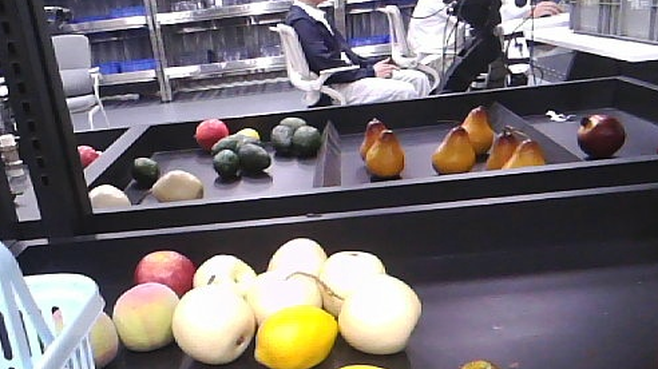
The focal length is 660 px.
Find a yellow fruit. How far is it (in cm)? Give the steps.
Position in the image: (296, 337)
Endpoints: (256, 338), (335, 338)
Span in pixels = 335 − 256 = 79 px
Actual span ≈ 7.9 cm
Depth = focal length × actual span ÷ span in pixels = 660 × 7.9 ÷ 79 = 66.0 cm
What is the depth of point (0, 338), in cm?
56.9
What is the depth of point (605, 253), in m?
0.839
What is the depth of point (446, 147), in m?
1.197
